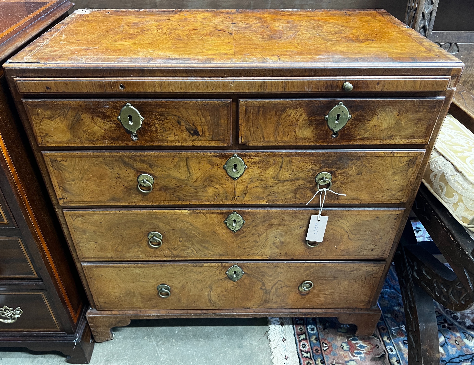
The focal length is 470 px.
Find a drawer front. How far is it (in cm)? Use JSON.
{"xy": [222, 186], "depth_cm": 101.5}
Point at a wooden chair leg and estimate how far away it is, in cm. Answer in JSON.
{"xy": [417, 315], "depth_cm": 119.5}
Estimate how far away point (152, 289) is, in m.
1.194
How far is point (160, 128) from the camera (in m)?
0.934
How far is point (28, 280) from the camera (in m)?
1.103
